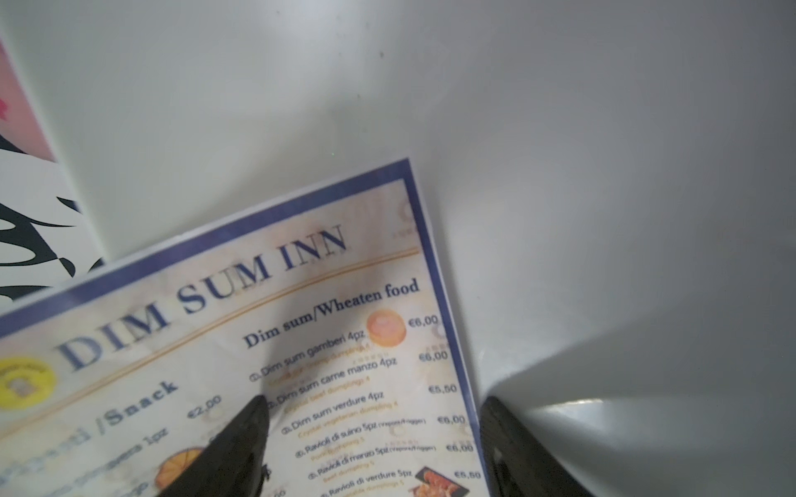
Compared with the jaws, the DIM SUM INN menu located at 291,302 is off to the left.
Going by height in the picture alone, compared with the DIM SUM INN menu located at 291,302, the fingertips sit lower.
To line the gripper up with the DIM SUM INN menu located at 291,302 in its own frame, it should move 30 millimeters left and 34 millimeters up.
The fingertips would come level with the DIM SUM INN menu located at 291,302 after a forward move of 10 millimeters.
